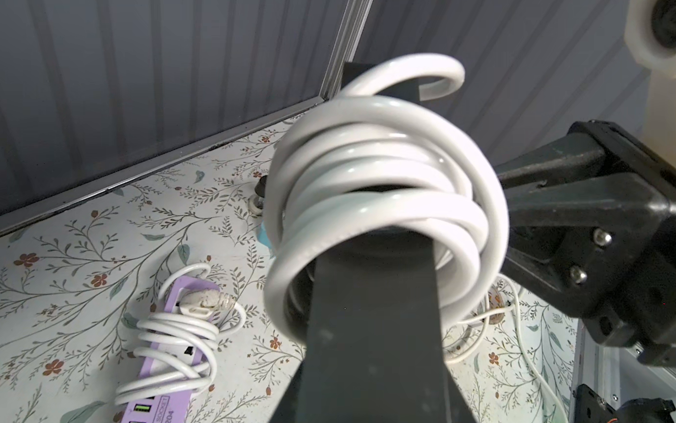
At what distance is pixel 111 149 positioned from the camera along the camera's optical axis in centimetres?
49.9

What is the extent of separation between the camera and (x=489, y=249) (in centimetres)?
9.1

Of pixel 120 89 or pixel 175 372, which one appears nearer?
pixel 175 372

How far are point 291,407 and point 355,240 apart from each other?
0.037m

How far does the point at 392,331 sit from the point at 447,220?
28 mm

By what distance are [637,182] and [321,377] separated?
0.135 meters

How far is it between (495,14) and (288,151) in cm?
62.4

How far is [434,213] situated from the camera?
78 millimetres

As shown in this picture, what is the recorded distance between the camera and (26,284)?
39.4 cm

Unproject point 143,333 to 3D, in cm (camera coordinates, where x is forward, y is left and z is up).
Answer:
(34.7, 18.5, -10.9)

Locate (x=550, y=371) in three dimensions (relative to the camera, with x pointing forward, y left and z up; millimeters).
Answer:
(533, -355, -247)

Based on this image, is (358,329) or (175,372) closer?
(358,329)

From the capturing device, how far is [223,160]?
585 mm

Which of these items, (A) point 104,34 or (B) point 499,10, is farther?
(B) point 499,10

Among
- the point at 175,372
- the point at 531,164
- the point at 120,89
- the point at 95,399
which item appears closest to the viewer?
the point at 531,164

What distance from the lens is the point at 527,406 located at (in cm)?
48.6

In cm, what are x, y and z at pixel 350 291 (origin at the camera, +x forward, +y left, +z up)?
(7.9, -0.3, -1.7)

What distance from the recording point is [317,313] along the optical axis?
0.076 meters

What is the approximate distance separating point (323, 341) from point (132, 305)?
16.43 inches

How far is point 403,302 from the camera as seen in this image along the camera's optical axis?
0.076 meters

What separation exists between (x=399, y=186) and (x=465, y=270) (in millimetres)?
30

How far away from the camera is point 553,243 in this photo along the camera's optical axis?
0.147m

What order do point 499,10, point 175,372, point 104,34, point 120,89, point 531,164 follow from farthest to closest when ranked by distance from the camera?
point 499,10, point 120,89, point 104,34, point 175,372, point 531,164
